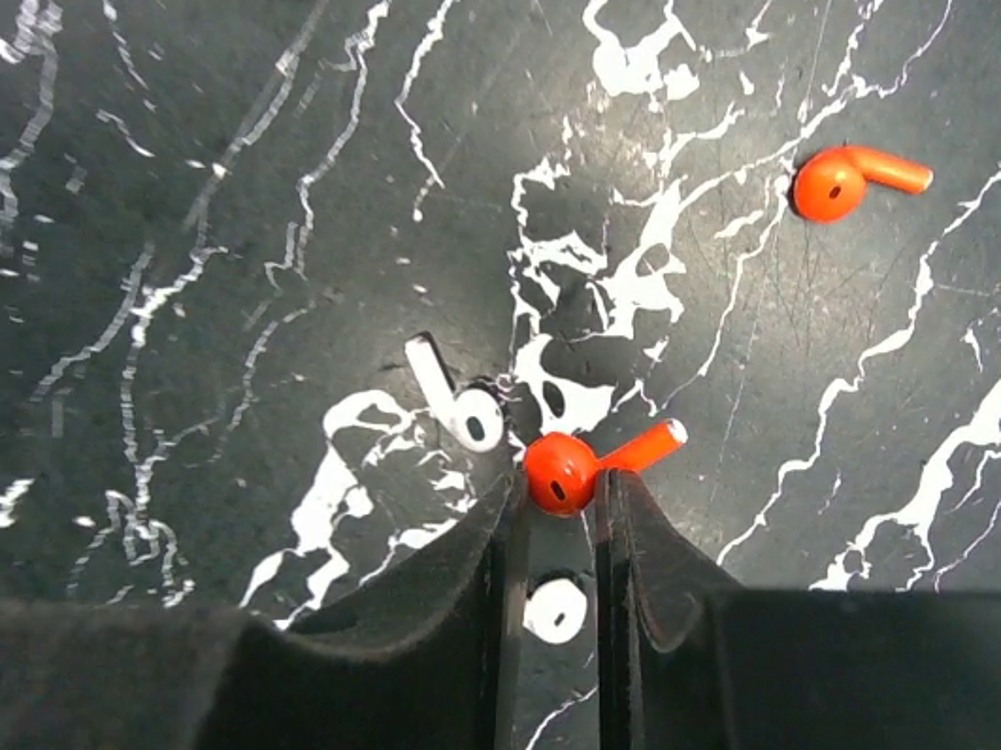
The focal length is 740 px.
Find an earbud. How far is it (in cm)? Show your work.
Location: (832, 185)
Endpoints: (794, 197), (907, 160)
Size in the image = √((907 − 794)² + (197 − 160)²) = 119 px
Actual size ≈ 2.8 cm
Depth = focal length × actual size ÷ size in the image = 740 × 2.8 ÷ 119 = 17.4 cm
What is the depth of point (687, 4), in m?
0.169
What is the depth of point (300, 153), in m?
0.175
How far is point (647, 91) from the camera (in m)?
0.173
